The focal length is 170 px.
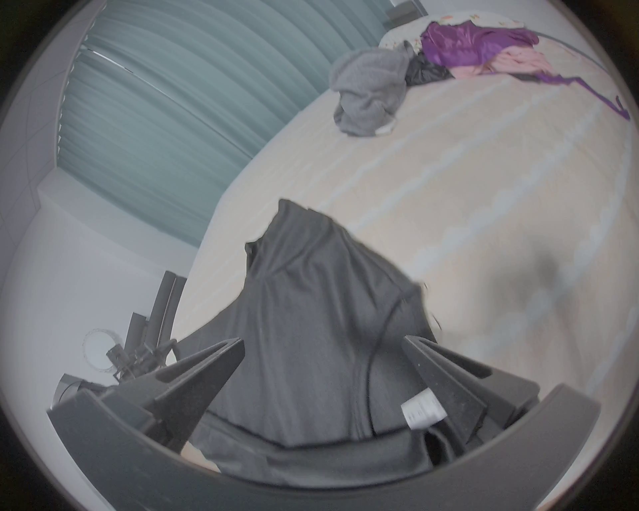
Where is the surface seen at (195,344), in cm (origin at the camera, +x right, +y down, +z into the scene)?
(-31.4, 22.5, 34.9)

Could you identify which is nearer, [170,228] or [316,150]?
[316,150]

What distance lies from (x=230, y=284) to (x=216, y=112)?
1.48 metres

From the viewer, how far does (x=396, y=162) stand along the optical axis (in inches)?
7.46

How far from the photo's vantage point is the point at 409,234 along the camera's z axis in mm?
145

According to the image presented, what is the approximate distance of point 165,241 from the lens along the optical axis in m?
1.88

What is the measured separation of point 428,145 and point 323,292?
213 mm

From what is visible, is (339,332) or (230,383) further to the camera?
(230,383)

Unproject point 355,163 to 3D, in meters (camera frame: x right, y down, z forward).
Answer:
(0.057, -0.140, 0.241)

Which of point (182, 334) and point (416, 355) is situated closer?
point (416, 355)

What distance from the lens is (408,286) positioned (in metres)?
0.12

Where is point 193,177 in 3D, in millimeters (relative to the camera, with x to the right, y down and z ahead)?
(-1256, -780, 1404)

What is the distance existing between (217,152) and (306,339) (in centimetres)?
172.6

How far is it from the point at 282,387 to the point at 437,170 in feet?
0.93

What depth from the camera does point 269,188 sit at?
0.46 m

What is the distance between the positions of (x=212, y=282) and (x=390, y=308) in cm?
49.9

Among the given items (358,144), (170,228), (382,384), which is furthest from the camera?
(170,228)

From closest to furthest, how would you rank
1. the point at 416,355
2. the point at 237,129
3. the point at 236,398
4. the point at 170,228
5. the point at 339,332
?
the point at 416,355 < the point at 339,332 < the point at 236,398 < the point at 237,129 < the point at 170,228

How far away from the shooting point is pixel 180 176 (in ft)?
4.45

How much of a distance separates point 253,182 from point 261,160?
9.60 inches

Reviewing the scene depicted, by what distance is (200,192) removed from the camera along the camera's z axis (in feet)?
5.09

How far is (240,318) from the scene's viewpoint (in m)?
0.26

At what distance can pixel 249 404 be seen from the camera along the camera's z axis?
0.17 m
